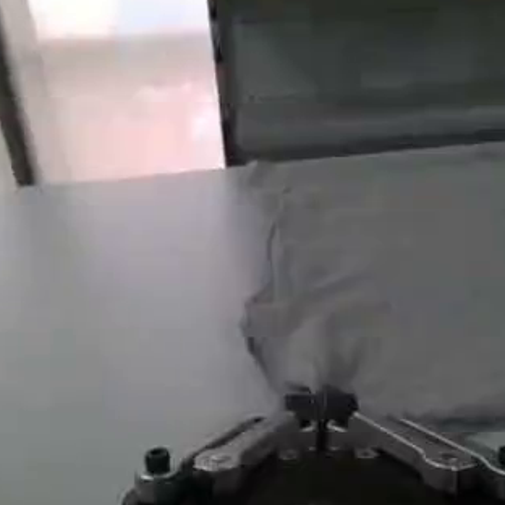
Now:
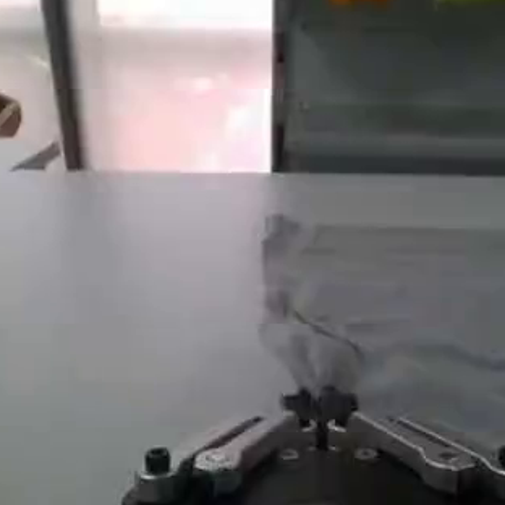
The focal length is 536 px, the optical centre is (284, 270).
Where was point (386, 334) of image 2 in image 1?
[322, 326]
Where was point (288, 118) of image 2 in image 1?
[238, 114]
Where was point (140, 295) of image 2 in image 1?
[52, 314]
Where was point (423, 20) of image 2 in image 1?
[364, 2]
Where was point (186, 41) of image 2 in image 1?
[127, 48]
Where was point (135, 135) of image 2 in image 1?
[86, 150]
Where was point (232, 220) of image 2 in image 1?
[164, 223]
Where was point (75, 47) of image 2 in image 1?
[12, 66]
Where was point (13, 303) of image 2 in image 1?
out of view
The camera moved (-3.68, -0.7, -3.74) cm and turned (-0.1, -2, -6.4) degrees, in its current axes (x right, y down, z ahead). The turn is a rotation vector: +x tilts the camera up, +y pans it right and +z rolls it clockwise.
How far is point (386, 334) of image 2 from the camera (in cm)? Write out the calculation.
In image 1: (322, 326)
Lens distortion: small
Without the rotation = (322, 326) rotated by (0.1, 2, 6.4) degrees = (334, 330)
Shift in x = 334 − 386 = -52 px
Pixels from centre = 334 − 284 = 50 px
Depth = (focal length × move right − pixels from centre × move ahead) ÷ shift = (536 × (-3.68) − 50 × (-3.74)) ÷ (-52) = (-1972.48 − (-187)) ÷ (-52) = -1785.48 ÷ (-52) = 34.3 cm
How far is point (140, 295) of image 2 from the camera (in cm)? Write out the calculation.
In image 1: (52, 314)
Lens distortion: small
Without the rotation = (52, 314) rotated by (0.1, 2, 6.4) degrees = (71, 288)
Shift in x = 71 − 140 = -69 px
Pixels from centre = 71 − 284 = -213 px
Depth = (focal length × move right − pixels from centre × move ahead) ÷ shift = (536 × (-3.68) − (-213) × (-3.74)) ÷ (-69) = (-1972.48 − 796.62) ÷ (-69) = -2769.1 ÷ (-69) = 40.1 cm
